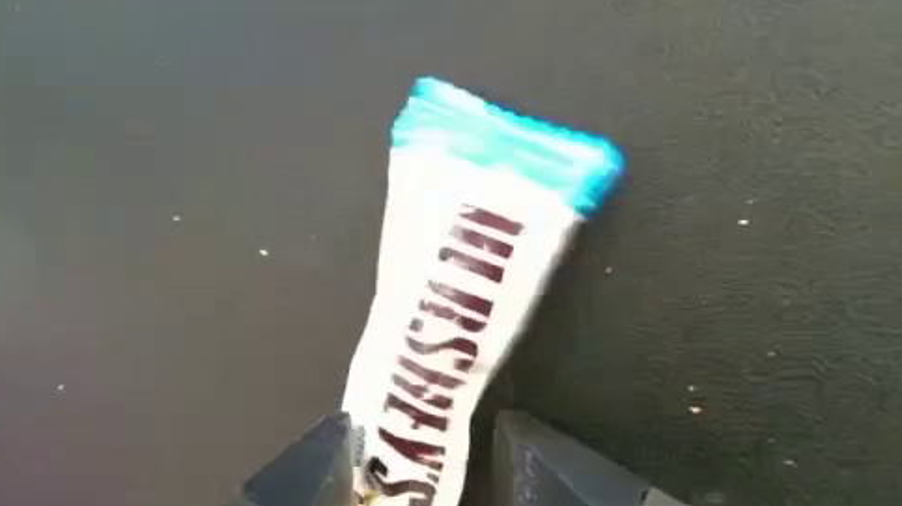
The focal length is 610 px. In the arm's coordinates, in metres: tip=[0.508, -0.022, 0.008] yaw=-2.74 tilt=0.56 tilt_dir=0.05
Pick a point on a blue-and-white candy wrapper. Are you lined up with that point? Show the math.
Blue-and-white candy wrapper: pixel (462, 351)
Going straight down, the gripper lands at: (435, 435)
Error right in the picture ≈ 0.006 m
Error up in the picture ≈ 0.017 m
Picture right, in the arm's axes = (cos(yaw), sin(yaw)) = (cos(-2.74), sin(-2.74)) = (-0.920, -0.391)
Picture up, in the arm's axes = (-sin(yaw), cos(yaw)) = (0.391, -0.920)
Move = error right × picture right + error up × picture up = 0.006 × (-0.920, -0.391) + 0.017 × (0.391, -0.920) = (0.001, -0.018) m
New position = tip + move = (0.508, -0.022) + (0.001, -0.018) = (0.509, -0.040) m
Length of the move = √(0.001² + (-0.018)²) = 0.018 m
Lined up (within 0.02 m)? 0.018 < 0.02, so yes
